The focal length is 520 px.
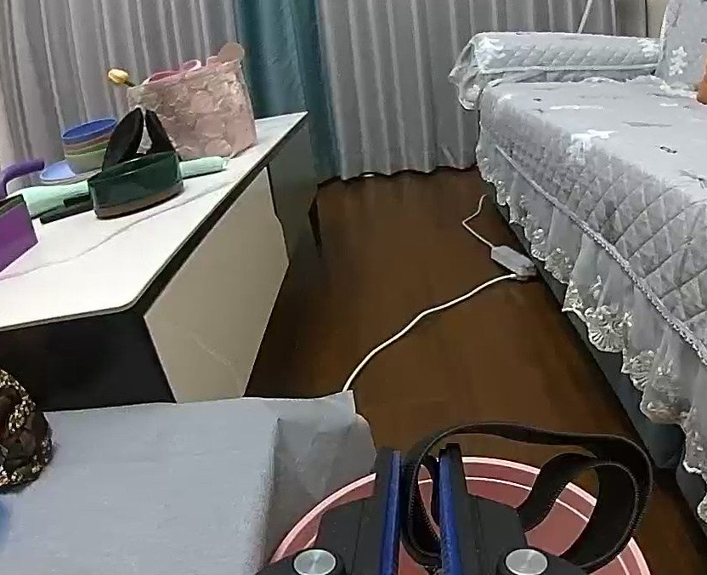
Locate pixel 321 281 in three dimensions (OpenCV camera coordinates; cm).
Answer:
(-8.5, -1.5, 138.8)

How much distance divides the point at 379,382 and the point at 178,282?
1.725ft

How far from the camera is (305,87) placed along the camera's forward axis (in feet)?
6.866

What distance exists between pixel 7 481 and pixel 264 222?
60.9 centimetres

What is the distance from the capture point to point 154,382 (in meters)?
0.442

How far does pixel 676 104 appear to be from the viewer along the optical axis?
3.360ft

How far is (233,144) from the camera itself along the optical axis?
939mm

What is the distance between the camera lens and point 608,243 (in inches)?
26.38

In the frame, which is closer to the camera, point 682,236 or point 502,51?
point 682,236

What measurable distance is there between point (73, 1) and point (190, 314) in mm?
2234

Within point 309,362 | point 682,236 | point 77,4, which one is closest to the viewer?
point 682,236

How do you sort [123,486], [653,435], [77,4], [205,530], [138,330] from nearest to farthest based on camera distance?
1. [205,530]
2. [123,486]
3. [138,330]
4. [653,435]
5. [77,4]

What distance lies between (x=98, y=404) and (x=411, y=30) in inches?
78.25

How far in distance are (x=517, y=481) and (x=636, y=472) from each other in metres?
0.264

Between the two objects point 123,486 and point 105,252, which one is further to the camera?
point 105,252

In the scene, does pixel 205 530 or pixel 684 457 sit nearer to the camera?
pixel 205 530

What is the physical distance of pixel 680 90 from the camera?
1.244 metres

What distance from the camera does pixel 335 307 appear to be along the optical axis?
1.243 metres

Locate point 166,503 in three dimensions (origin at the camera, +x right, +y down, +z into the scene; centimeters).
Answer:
(-13.7, 14.9, 33.4)

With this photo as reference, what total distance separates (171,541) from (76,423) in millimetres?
194

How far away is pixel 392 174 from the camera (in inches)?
90.04

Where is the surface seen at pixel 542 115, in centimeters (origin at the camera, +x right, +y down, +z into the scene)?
(37.3, -35.8, 97.3)

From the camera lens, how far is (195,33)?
1986mm
